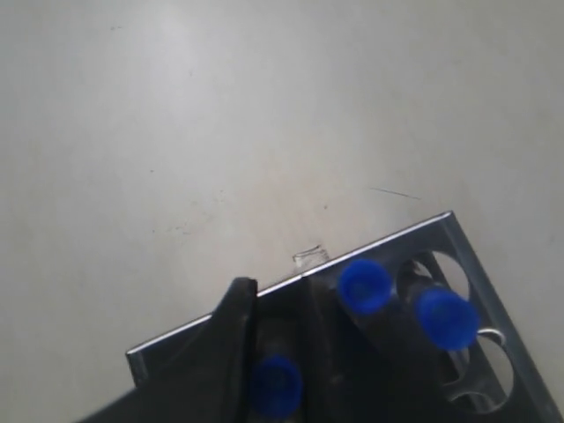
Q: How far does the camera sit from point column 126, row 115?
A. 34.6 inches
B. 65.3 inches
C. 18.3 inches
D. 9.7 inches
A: D. 9.7 inches
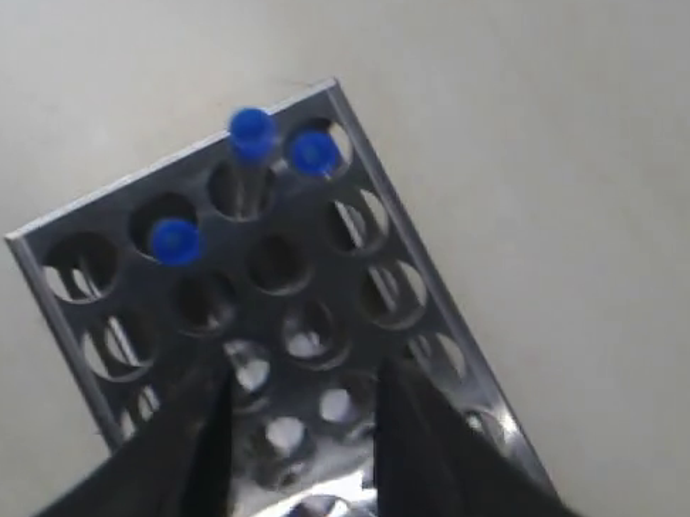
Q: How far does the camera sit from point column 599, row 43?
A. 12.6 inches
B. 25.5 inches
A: A. 12.6 inches
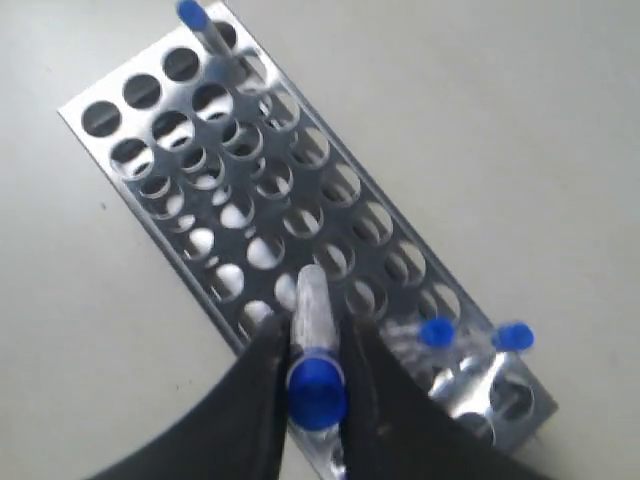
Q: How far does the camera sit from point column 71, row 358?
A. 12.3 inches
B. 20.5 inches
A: A. 12.3 inches
